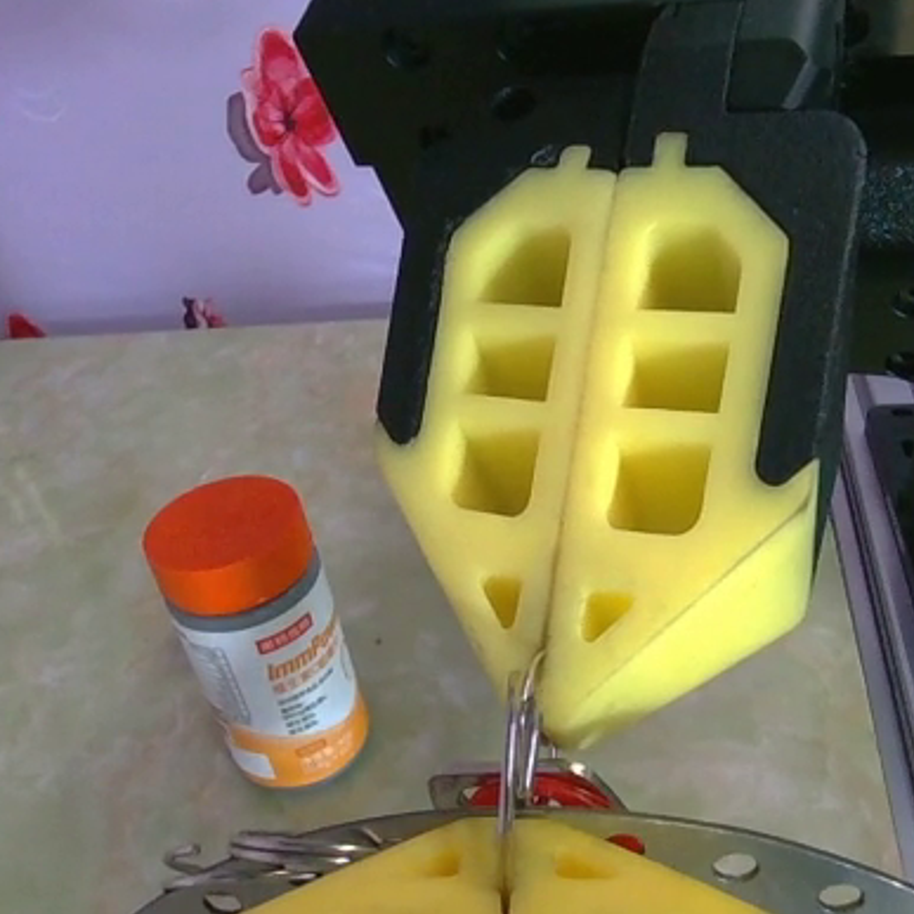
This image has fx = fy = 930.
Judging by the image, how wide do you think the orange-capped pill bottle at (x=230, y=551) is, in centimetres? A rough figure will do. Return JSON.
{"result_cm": 5}
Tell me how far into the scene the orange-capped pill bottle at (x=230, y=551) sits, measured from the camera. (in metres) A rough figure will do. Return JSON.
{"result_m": 0.28}
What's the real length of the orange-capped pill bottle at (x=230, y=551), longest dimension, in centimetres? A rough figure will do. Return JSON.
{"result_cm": 11}
